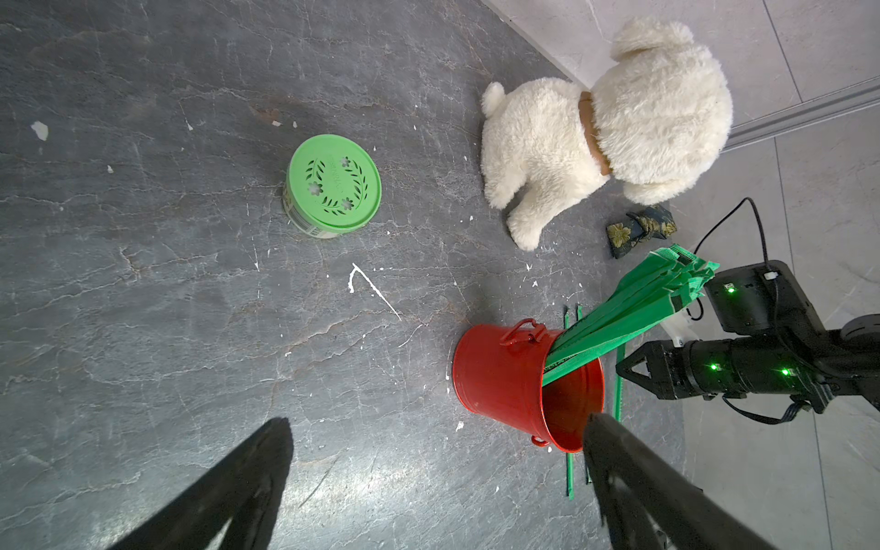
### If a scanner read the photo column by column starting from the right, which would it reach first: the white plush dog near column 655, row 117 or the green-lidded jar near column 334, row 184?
The white plush dog

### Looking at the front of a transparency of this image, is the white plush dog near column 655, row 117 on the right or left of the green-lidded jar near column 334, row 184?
Right

